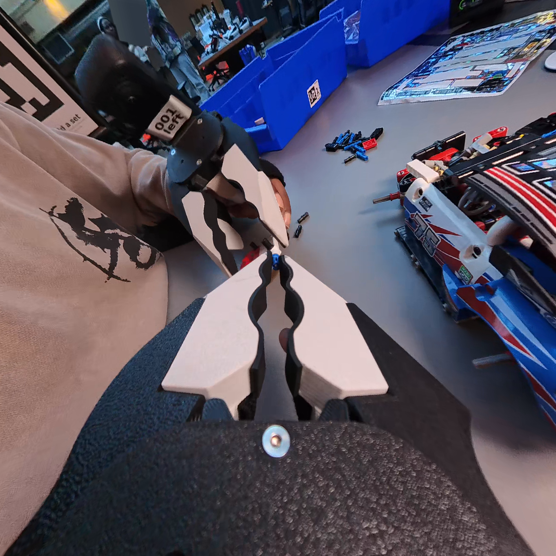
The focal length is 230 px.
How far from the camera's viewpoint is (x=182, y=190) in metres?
0.23

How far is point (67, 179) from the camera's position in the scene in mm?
305

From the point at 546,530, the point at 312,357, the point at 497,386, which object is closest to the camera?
the point at 312,357

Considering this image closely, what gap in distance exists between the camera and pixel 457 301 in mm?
138

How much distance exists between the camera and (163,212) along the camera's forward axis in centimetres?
38.1

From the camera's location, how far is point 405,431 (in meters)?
0.06

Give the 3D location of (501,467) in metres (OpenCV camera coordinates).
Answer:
(0.105, 0.089, 0.110)

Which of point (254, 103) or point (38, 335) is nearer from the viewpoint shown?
point (38, 335)

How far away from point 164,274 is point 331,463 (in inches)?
13.62

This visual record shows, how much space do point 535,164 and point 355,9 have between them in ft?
2.40

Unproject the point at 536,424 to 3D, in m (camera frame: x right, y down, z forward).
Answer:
(0.125, 0.071, 0.113)

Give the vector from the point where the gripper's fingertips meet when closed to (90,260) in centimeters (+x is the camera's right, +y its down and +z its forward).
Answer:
(-20.9, -0.5, 10.8)

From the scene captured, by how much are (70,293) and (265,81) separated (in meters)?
0.39

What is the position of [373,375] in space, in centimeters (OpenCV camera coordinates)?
(2.8, 2.8, 6.7)

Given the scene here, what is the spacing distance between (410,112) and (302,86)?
8.09 inches

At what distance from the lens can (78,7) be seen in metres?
4.28

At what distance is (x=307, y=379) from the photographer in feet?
0.23

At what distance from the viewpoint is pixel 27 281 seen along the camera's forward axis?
0.669 ft

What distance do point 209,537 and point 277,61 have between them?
78.0cm

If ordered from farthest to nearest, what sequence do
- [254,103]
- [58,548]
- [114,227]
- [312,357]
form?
[254,103], [114,227], [312,357], [58,548]

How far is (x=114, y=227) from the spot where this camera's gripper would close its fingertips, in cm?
28.1

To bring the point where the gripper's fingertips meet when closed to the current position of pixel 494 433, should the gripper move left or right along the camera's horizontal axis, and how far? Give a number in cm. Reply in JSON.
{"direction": "right", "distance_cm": 10.9}

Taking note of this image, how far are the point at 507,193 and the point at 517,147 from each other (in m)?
0.07

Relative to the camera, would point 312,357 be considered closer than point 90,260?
Yes

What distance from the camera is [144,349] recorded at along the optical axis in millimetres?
74

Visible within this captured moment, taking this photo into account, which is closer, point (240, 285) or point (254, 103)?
point (240, 285)

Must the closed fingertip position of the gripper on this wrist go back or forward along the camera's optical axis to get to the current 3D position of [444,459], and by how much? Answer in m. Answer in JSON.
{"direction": "back", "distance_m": 0.102}
